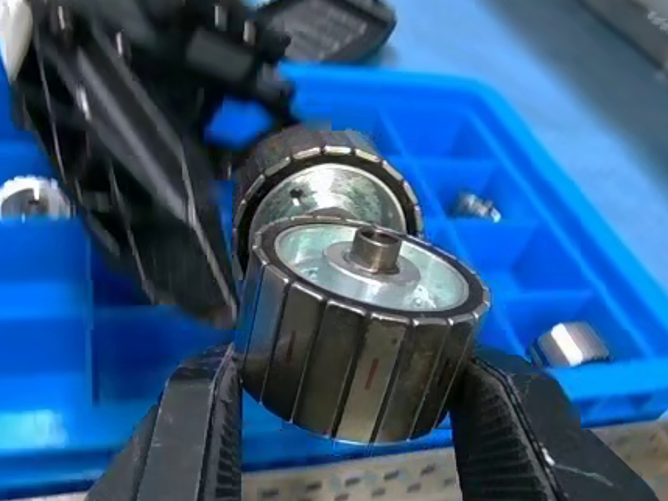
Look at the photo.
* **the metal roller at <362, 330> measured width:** 0.031 meters
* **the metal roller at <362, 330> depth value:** 0.079 meters
